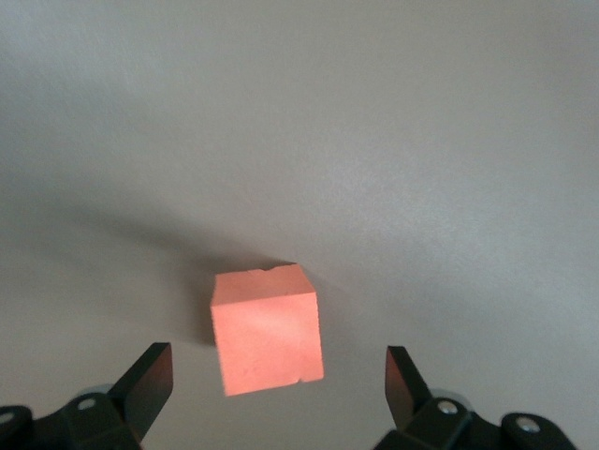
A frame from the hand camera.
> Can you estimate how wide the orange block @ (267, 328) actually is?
6.1 centimetres
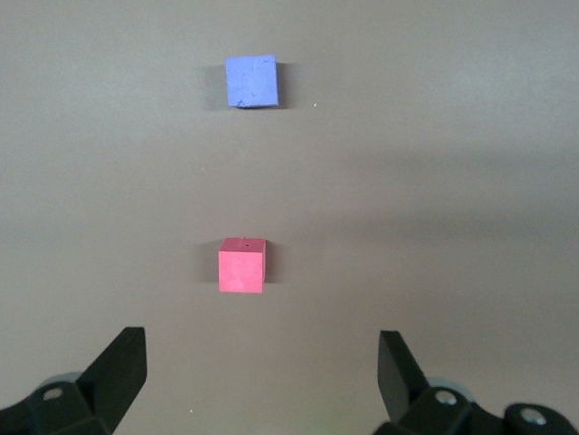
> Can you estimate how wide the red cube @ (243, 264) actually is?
6.5 centimetres
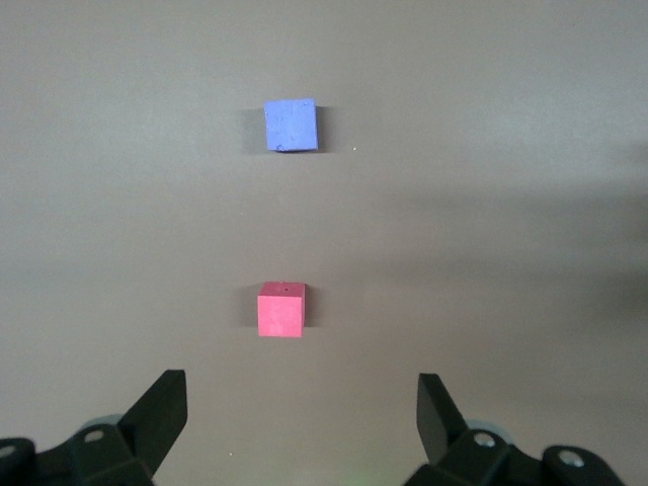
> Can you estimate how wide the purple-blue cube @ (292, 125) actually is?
6.4 centimetres
